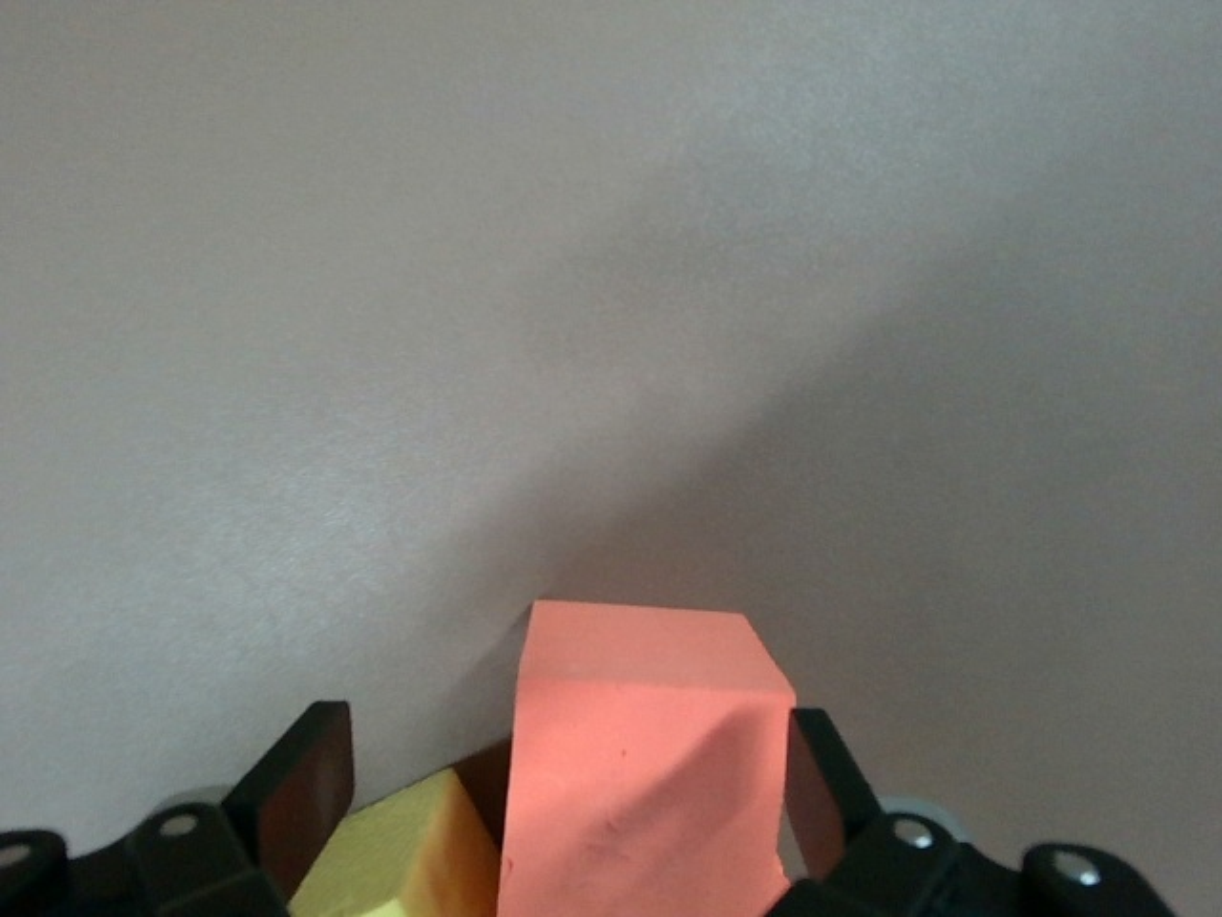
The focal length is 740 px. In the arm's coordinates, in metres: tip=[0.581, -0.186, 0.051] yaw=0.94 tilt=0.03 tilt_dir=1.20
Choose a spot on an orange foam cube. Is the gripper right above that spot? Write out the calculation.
Orange foam cube: at (640, 763)
Going straight down, the gripper lands at: (570, 746)
Error right in the image ≈ 0.015 m
Error up in the image ≈ -0.003 m
Image right, in the arm's axes = (cos(yaw), sin(yaw)) = (cos(0.94), sin(0.94)) = (0.590, 0.808)
Image up, in the arm's axes = (-sin(yaw), cos(yaw)) = (-0.808, 0.590)
Move = error right × image right + error up × image up = 0.015 × (0.590, 0.808) + (-0.003) × (-0.808, 0.590) = (0.011, 0.010) m
Goal = tip + move = (0.581, -0.186) + (0.011, 0.010) = (0.592, -0.176) m
Distance to move = √(0.011² + 0.010²) = 0.015 m
Lined up (within 0.02 m)? 0.015 < 0.02, so yes
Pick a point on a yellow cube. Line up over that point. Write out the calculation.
Yellow cube: at (390, 858)
Going straight down, the gripper lands at: (570, 746)
Error right in the image ≈ -0.048 m
Error up in the image ≈ -0.038 m
Image right, in the arm's axes = (cos(yaw), sin(yaw)) = (cos(0.94), sin(0.94)) = (0.590, 0.808)
Image up, in the arm's axes = (-sin(yaw), cos(yaw)) = (-0.808, 0.590)
Move = error right × image right + error up × image up = -0.048 × (0.590, 0.808) + (-0.038) × (-0.808, 0.590) = (0.002, -0.061) m
Goal = tip + move = (0.581, -0.186) + (0.002, -0.061) = (0.583, -0.247) m
Distance to move = √(0.002² + (-0.061)²) = 0.061 m
Lined up already (within 0.02 m)? 0.061 ≥ 0.02, so no
